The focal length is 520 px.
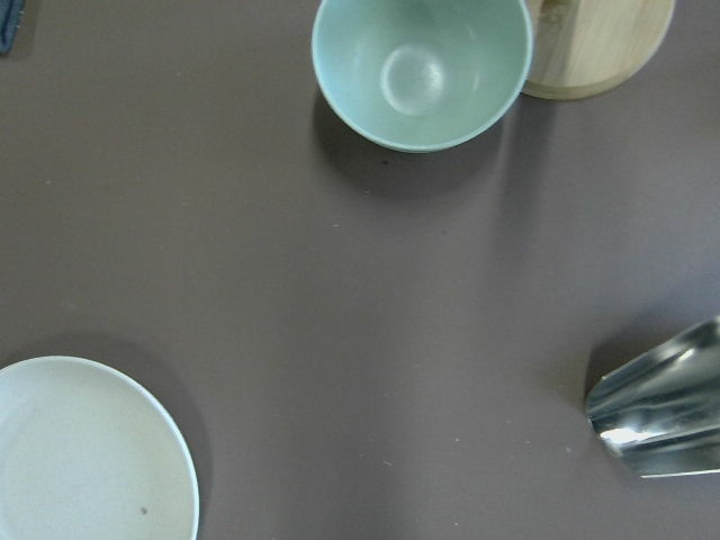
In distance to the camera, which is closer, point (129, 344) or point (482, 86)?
point (482, 86)

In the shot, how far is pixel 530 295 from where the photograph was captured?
363mm

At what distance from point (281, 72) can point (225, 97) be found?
0.046 meters

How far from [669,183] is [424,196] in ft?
0.552

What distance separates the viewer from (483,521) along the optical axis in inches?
14.02

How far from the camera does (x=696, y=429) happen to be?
1.054 feet

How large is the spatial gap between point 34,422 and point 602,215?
1.415 ft

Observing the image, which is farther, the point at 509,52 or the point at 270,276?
the point at 270,276

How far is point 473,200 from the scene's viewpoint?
370 mm

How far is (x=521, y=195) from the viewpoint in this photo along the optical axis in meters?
0.367

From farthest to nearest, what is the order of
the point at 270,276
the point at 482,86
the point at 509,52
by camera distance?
1. the point at 270,276
2. the point at 482,86
3. the point at 509,52

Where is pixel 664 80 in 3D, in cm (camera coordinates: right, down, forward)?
(21.2, -13.1, 36.2)

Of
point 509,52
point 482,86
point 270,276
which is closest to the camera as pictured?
point 509,52

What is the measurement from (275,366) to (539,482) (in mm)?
200

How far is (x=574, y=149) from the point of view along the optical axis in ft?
1.199

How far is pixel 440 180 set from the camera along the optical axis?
37.3 centimetres

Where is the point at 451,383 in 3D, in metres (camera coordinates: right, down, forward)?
(0.063, 0.080, 0.364)

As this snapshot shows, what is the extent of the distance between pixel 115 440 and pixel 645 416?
36.0 cm

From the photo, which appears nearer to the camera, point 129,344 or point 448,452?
point 448,452

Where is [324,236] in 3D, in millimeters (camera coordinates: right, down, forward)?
(-27, -23, 378)

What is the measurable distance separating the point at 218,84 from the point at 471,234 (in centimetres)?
21.9

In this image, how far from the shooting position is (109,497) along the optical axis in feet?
1.217

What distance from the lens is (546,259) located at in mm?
363
